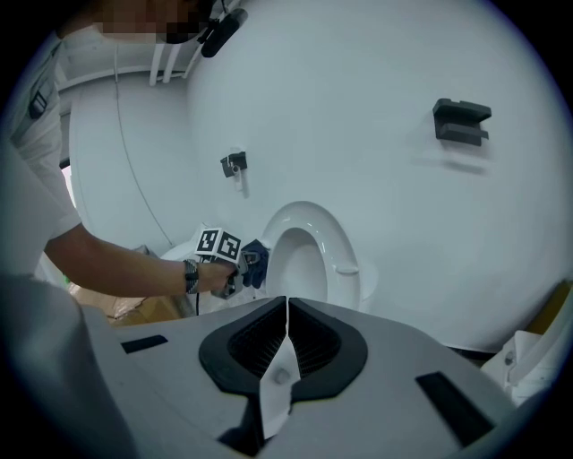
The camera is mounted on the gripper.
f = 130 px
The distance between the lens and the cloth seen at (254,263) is 0.38m.
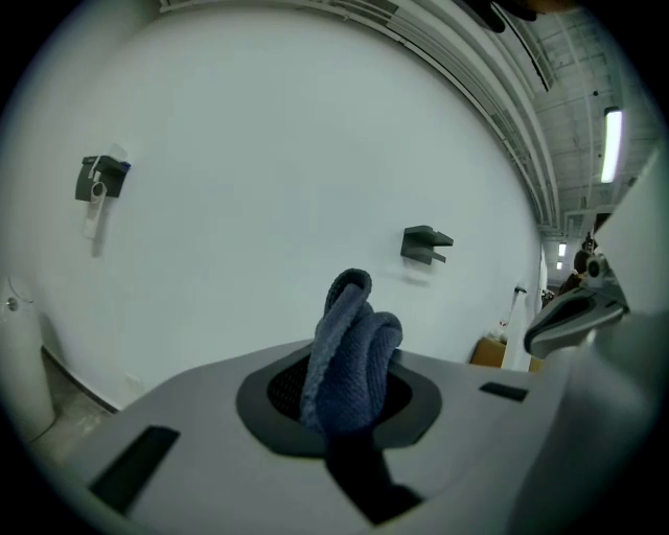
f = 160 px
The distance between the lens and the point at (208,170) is 0.32m.
